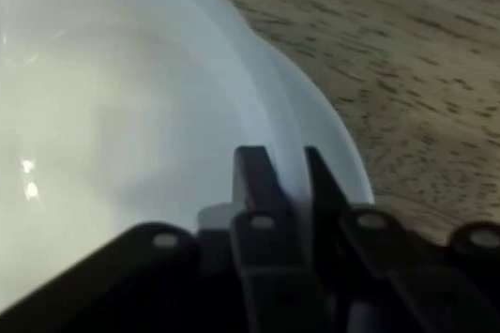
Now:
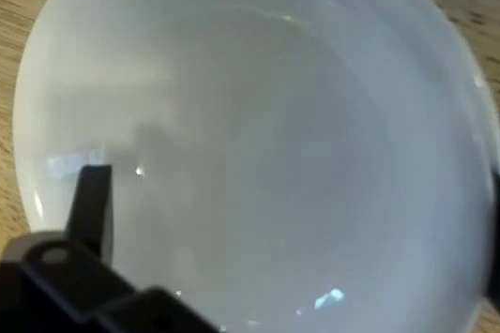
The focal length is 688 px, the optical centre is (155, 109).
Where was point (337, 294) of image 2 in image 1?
out of view
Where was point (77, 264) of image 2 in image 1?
on the gripper
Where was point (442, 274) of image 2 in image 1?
out of view
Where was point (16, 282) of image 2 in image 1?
on the gripper
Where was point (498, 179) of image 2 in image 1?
on the gripper
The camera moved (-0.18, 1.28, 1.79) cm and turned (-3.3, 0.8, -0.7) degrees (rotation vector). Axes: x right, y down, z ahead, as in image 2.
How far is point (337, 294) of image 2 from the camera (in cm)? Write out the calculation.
Match in image 1: out of view, so can't triangulate
Estimated depth ≈ 16.2 cm
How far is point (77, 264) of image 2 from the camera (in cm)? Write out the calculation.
Match in image 1: it moves with the camera, so can't triangulate
Estimated depth ≈ 11.5 cm
